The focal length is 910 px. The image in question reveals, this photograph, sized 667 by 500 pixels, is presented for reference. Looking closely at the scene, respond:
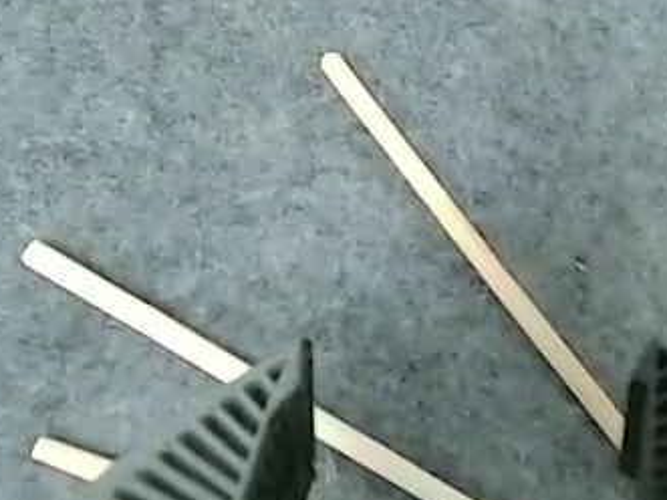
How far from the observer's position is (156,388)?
8.70 inches

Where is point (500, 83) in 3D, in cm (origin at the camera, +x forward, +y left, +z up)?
(25.9, -4.8, 4.8)

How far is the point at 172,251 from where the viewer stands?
22.8 centimetres

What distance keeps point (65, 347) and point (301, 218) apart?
0.065 m

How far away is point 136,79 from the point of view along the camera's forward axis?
23.7 cm

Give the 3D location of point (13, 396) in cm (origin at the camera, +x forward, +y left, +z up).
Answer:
(21.6, 7.3, -3.3)

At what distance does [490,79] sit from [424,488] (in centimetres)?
11.5

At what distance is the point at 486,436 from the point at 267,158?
9.2cm

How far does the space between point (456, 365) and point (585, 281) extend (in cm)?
4.6

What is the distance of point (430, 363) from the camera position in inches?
9.24

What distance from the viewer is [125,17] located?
24.1 centimetres

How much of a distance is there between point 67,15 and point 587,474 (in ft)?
0.592

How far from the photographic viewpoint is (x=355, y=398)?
22.8 centimetres

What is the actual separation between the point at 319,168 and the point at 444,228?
0.038m

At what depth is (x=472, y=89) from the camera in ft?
0.844

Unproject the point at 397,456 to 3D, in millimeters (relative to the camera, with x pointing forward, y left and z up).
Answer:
(228, -16, -51)

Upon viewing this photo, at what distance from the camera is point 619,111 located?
10.42 inches

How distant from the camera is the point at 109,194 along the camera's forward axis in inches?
8.96
